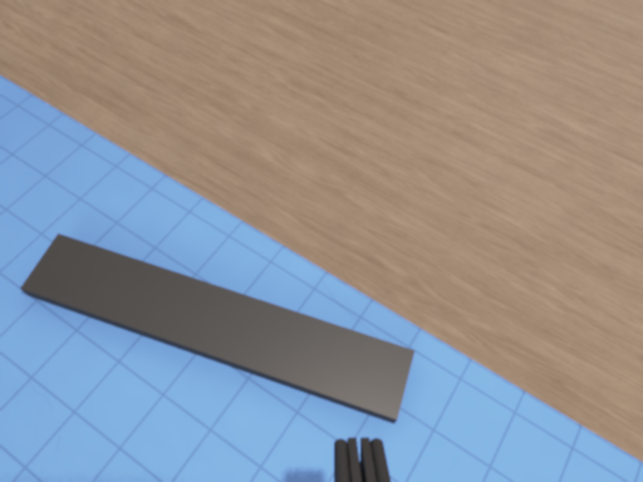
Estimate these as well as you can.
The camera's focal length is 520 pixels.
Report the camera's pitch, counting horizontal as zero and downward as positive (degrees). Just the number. 60
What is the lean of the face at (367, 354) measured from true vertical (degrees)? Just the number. 90
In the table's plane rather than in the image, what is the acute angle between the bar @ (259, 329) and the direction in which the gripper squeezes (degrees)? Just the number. 19
